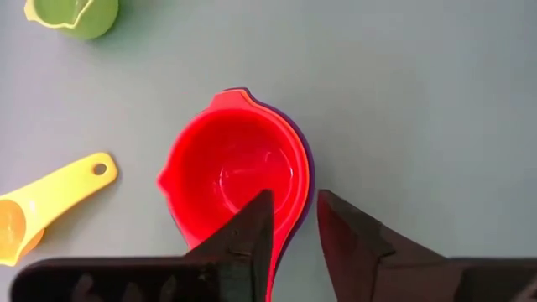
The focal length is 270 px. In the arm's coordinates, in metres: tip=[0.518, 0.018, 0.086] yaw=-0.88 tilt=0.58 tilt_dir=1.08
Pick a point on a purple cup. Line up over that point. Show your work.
Purple cup: at (311, 172)
Going straight down, the gripper lands at: (302, 201)
Error right in the image ≈ 0.004 m
Error up in the image ≈ 0.014 m
Image right, in the arm's axes = (cos(yaw), sin(yaw)) = (cos(-0.88), sin(-0.88)) = (0.637, -0.771)
Image up, in the arm's axes = (-sin(yaw), cos(yaw)) = (0.771, 0.637)
Move = error right × image right + error up × image up = 0.004 × (0.637, -0.771) + 0.014 × (0.771, 0.637) = (0.013, 0.006) m
Target = tip + move = (0.518, 0.018) + (0.013, 0.006) = (0.531, 0.024) m
Length of the move = √(0.013² + 0.006²) = 0.014 m
Lined up before the move (within 0.02 m)? 0.014 < 0.02, so yes
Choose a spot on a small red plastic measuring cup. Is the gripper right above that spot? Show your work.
Small red plastic measuring cup: at (231, 172)
Going straight down, the gripper lands at: (302, 201)
Error right in the image ≈ -0.049 m
Error up in the image ≈ 0.018 m
Image right, in the arm's axes = (cos(yaw), sin(yaw)) = (cos(-0.88), sin(-0.88)) = (0.637, -0.771)
Image up, in the arm's axes = (-sin(yaw), cos(yaw)) = (0.771, 0.637)
Move = error right × image right + error up × image up = -0.049 × (0.637, -0.771) + 0.018 × (0.771, 0.637) = (-0.017, 0.049) m
Target = tip + move = (0.518, 0.018) + (-0.017, 0.049) = (0.501, 0.067) m
Length of the move = √((-0.017)² + 0.049²) = 0.052 m
Lined up (within 0.02 m)? 0.052 ≥ 0.02, so no
